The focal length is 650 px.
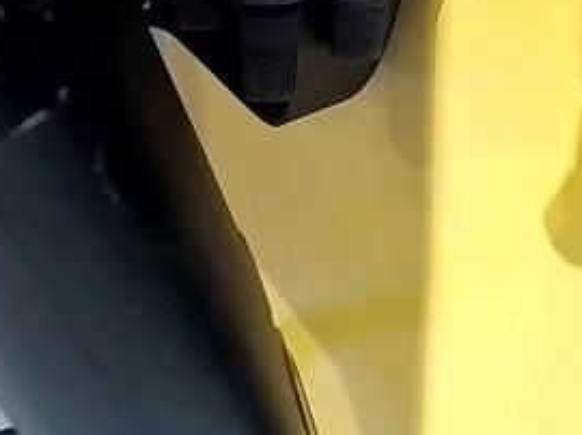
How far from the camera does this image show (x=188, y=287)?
0.211 feet

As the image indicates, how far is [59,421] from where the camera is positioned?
66 mm

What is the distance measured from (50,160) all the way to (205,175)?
0.064 feet

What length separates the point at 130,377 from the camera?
0.07m

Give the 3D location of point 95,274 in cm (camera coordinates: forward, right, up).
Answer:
(5.8, -1.8, -0.5)

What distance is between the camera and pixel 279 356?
82mm

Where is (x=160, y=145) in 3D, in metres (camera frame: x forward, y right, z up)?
(0.060, -0.013, 0.007)

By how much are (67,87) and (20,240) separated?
14 mm

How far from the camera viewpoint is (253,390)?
2.94 inches

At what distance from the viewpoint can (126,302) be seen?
2.39 inches

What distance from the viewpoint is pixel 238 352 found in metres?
0.07

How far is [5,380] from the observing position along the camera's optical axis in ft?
0.21

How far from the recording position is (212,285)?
67 mm

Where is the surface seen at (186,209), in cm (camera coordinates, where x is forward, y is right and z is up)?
(6.3, -1.1, 0.1)
